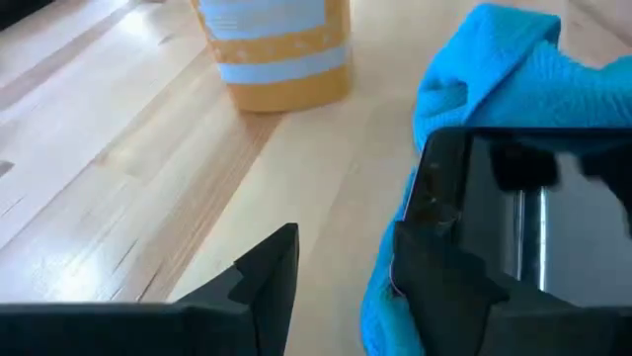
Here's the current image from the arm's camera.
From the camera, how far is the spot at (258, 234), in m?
It's 0.144 m away.
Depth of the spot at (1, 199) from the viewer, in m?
Maybe 0.177 m.
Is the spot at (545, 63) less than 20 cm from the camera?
Yes.
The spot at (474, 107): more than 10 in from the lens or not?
No.
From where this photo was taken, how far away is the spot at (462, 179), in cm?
Roughly 12.2 cm from the viewpoint.
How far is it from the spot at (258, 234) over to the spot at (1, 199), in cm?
Somewhere around 15.5 cm.
